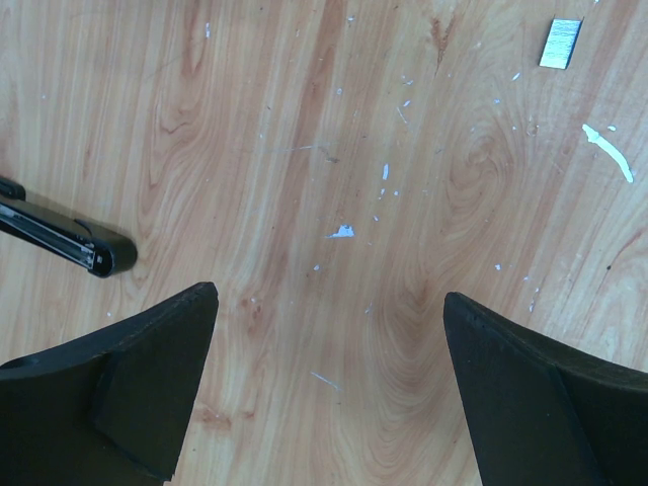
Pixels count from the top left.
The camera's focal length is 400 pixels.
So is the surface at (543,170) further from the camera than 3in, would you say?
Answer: Yes
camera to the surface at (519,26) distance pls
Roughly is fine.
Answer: 19cm
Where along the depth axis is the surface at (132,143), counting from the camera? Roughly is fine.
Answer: 29cm
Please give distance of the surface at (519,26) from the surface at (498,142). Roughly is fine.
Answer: 6cm
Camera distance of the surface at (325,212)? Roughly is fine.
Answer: 24cm
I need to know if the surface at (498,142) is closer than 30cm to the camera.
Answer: Yes
